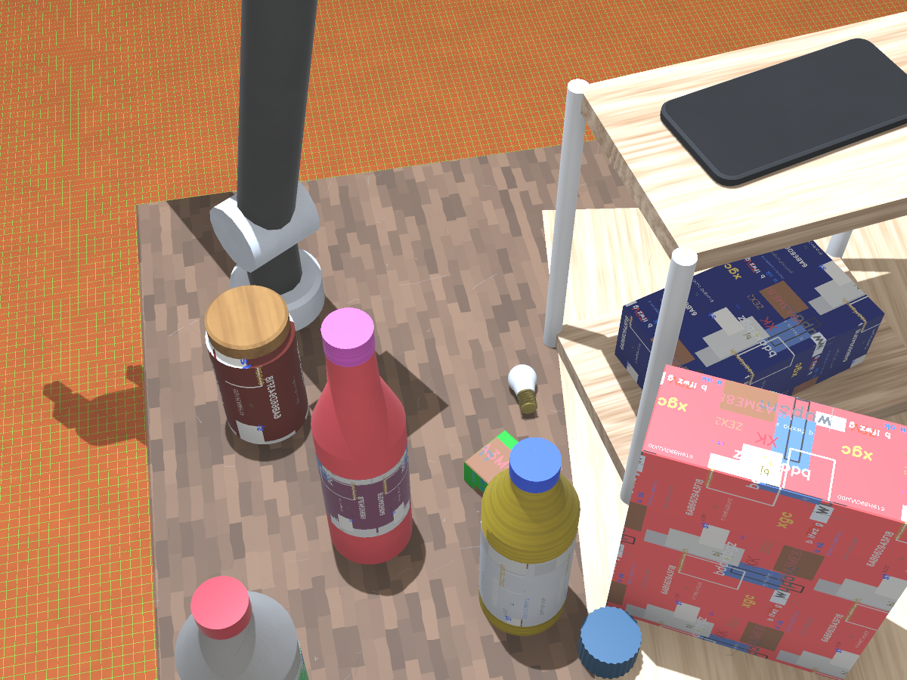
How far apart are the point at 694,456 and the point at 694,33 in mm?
1806

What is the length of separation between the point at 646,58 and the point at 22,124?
1175mm

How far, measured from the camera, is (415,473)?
34.17 inches

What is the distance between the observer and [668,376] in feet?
2.197

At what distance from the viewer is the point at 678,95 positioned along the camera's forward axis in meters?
0.732

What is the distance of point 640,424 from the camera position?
771mm

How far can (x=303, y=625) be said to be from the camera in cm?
79.3

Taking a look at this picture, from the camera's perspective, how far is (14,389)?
1.752m

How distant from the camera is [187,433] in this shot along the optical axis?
890mm

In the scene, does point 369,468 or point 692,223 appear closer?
point 692,223

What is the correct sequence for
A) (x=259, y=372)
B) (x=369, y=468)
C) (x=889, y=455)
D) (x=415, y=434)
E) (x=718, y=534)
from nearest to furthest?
1. (x=889, y=455)
2. (x=718, y=534)
3. (x=369, y=468)
4. (x=259, y=372)
5. (x=415, y=434)

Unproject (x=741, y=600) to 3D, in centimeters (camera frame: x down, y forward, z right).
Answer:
(16.3, 72.7, 18.1)

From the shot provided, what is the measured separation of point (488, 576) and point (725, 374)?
228mm

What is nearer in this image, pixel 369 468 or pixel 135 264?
pixel 369 468

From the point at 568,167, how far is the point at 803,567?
0.984 ft

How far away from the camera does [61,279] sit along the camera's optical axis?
188.8cm

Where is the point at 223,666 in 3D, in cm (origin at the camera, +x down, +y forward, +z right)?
(17.4, 61.7, -12.2)
